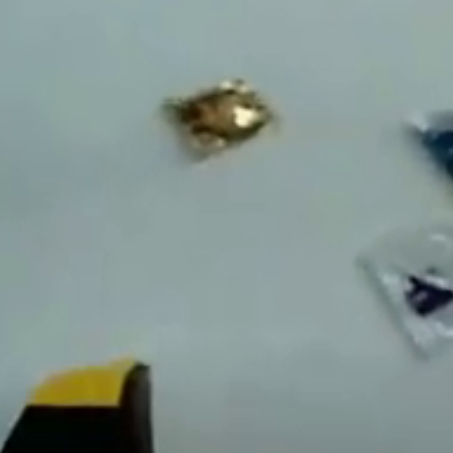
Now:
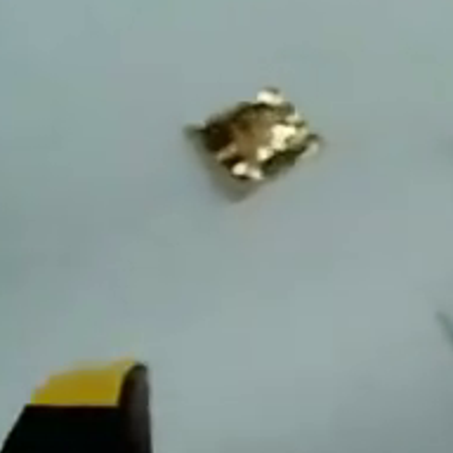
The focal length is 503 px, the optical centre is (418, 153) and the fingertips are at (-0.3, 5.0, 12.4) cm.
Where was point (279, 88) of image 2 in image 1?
[244, 80]
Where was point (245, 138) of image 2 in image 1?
[212, 114]
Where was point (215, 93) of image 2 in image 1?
[190, 78]
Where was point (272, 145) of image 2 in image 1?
[235, 121]
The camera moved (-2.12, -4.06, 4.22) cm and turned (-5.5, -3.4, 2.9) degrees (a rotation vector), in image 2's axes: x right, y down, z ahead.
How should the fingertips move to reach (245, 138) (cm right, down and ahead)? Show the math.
Match in image 1: (212, 114)
Lens distortion: large, but it has little effect on this depth
With the camera's turn undone = (212, 114) rotated by (5.5, 3.4, -2.9) degrees = (241, 76)
Shift in y = 76 - 138 = -62 px
Pixels from centre = 76 - 153 = -77 px
Depth = (focal length * move down - pixels from centre * move ahead) / shift = (503 * (-4.06) - (-77) * 4.22) / (-62) = (-2042.18 - (-324.94)) / (-62) = -1717.24 / (-62) = 27.7 cm
Right of the camera ≈ -9.9 cm
Down from the camera ≈ -0.9 cm
From the fingertips = (right, down, depth) - fingertips = (-9.9, -0.9, 27.7) - (-0.3, 5.0, 12.4) = (-9.6, -5.9, 15.3) cm
Between the fingers? no
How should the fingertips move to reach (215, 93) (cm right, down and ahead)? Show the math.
Match in image 1: (190, 78)
Lens distortion: large, but it has little effect on this depth
With the camera's turn undone = (190, 78) rotated by (5.5, 3.4, -2.9) degrees = (217, 41)
Shift in y = 41 - 93 = -52 px
Pixels from centre = 41 - 153 = -112 px
Depth = (focal length * move down - pixels from centre * move ahead) / shift = (503 * (-4.06) - (-112) * 4.22) / (-52) = (-2042.18 - (-472.64)) / (-52) = -1569.54 / (-52) = 30.2 cm
Right of the camera ≈ -13.0 cm
Down from the camera ≈ -3.9 cm
From the fingertips = (right, down, depth) - fingertips = (-13.0, -3.9, 30.2) - (-0.3, 5.0, 12.4) = (-12.7, -8.9, 17.8) cm
Between the fingers? no
